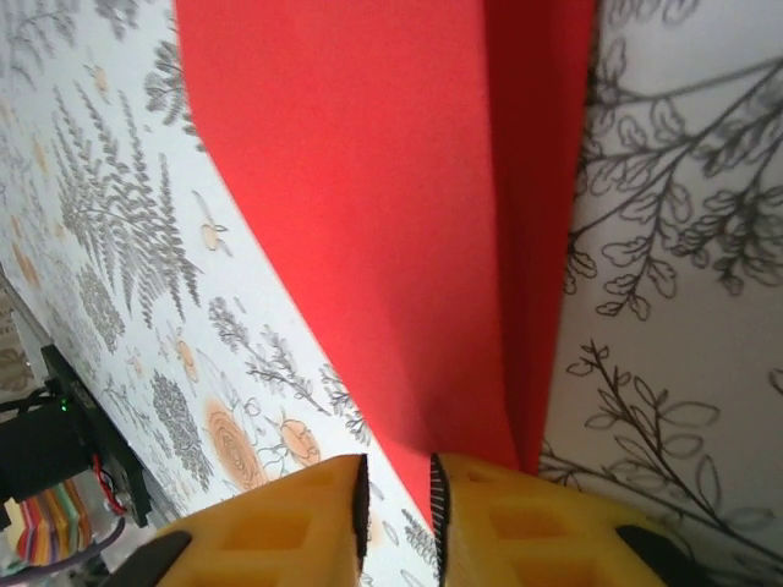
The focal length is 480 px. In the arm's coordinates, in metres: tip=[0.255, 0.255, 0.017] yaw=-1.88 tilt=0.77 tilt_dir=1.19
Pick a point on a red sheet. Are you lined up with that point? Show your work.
Red sheet: pixel (340, 113)
Going straight down, the gripper lands at: (423, 457)
Error right in the image ≈ -0.019 m
Error up in the image ≈ 0.065 m
Image right, in the arm's axes = (cos(yaw), sin(yaw)) = (cos(-1.88), sin(-1.88)) = (-0.304, -0.953)
Image up, in the arm's axes = (-sin(yaw), cos(yaw)) = (0.953, -0.304)
Move = error right × image right + error up × image up = -0.019 × (-0.304, -0.953) + 0.065 × (0.953, -0.304) = (0.068, -0.002) m
Target = tip + move = (0.255, 0.255) + (0.068, -0.002) = (0.323, 0.253) m
Distance to move = √(0.068² + (-0.002)²) = 0.068 m
Lined up (within 0.02 m)? 0.068 ≥ 0.02, so no
